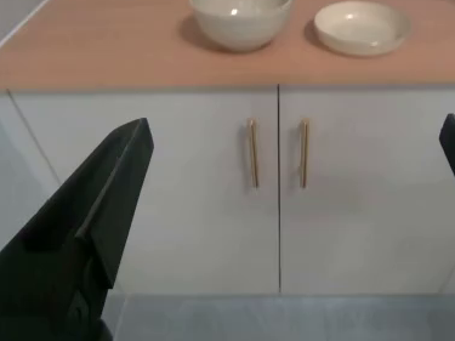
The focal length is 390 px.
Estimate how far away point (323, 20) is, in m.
0.60
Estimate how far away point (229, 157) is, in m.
0.64
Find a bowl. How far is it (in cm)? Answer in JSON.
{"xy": [242, 4], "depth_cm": 60.1}
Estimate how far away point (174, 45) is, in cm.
57.8
